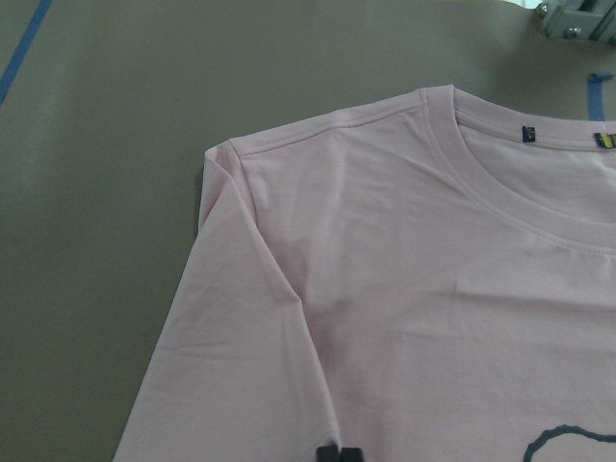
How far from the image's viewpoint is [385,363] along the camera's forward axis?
23.4 cm

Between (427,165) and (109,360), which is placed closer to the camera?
(109,360)

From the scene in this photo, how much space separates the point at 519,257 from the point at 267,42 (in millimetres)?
222

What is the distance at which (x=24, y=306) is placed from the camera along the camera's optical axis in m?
0.245

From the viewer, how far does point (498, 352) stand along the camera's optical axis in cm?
23.6

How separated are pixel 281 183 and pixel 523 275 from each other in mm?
150

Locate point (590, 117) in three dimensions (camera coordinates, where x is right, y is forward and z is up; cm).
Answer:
(18.7, 29.6, 7.7)

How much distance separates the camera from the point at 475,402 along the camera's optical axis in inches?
8.91

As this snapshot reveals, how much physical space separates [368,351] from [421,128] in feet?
0.485

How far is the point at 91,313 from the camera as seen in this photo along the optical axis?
0.244 metres

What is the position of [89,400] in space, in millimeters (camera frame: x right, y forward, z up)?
(-111, 226, -85)

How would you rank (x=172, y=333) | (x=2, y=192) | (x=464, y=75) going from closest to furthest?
1. (x=172, y=333)
2. (x=2, y=192)
3. (x=464, y=75)

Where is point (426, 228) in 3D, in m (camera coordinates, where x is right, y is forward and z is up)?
(0.070, 0.264, 0.003)

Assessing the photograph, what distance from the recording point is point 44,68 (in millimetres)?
310

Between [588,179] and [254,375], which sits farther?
[588,179]

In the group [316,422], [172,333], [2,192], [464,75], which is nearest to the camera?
[316,422]

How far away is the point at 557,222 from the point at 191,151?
228mm

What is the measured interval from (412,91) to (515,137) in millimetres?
73

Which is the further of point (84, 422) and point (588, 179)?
point (588, 179)

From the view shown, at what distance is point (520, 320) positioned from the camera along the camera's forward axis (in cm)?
24.3

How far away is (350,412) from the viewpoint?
0.224 m

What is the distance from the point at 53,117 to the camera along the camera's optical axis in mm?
294

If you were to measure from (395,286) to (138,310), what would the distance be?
14.2 centimetres
